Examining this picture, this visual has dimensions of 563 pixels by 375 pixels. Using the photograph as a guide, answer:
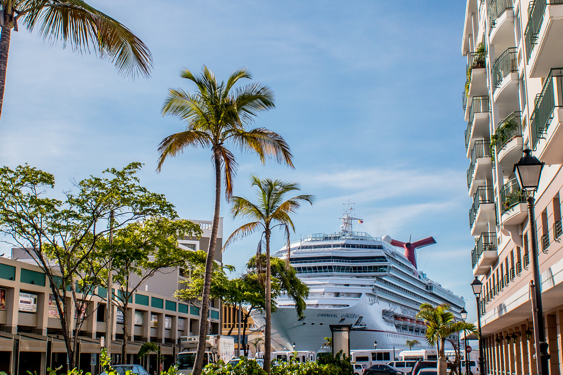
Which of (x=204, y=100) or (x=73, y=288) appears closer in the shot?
(x=204, y=100)

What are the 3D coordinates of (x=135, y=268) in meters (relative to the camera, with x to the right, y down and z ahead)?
(-7.22, 4.00, 33.29)

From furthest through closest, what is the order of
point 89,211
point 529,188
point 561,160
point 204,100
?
1. point 89,211
2. point 204,100
3. point 561,160
4. point 529,188

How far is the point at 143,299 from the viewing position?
4701cm

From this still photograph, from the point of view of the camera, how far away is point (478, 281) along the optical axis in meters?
27.6

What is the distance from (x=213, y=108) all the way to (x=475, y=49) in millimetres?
20242

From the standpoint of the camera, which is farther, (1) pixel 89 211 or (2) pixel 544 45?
(1) pixel 89 211

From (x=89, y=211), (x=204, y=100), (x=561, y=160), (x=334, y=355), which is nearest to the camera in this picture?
(x=561, y=160)

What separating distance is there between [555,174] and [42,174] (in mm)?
18298

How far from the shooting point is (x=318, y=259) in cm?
7914

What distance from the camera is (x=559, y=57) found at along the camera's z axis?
17.4 meters

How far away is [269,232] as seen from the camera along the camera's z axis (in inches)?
1204

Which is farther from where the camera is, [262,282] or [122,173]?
[262,282]

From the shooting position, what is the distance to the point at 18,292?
3199 centimetres

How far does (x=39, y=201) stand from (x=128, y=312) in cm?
2046

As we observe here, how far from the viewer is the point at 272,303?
2471 inches

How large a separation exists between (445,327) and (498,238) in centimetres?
557

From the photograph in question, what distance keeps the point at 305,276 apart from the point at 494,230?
43.6m

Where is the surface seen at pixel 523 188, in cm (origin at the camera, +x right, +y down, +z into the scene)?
(398, 2, 1128)

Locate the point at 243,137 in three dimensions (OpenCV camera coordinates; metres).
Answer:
(-1.28, -1.67, 22.63)

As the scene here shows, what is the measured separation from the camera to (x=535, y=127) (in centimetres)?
1816

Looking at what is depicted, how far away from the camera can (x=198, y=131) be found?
21.6 m

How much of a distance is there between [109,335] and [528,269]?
19.0 m
